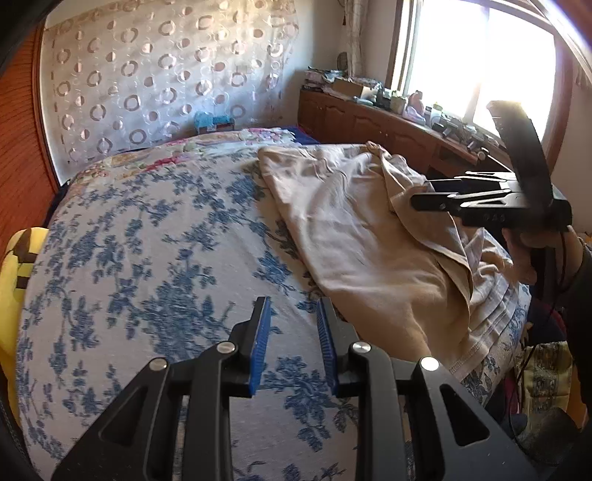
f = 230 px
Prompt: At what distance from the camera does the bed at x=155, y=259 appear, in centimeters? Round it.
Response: about 19 centimeters

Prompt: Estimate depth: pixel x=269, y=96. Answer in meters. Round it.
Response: about 1.79 meters

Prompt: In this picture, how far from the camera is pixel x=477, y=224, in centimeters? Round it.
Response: about 14 centimeters

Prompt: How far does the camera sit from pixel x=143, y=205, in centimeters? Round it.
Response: about 24 centimeters

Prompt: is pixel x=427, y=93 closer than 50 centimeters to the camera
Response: no

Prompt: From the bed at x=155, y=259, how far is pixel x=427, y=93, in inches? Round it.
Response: about 77 inches

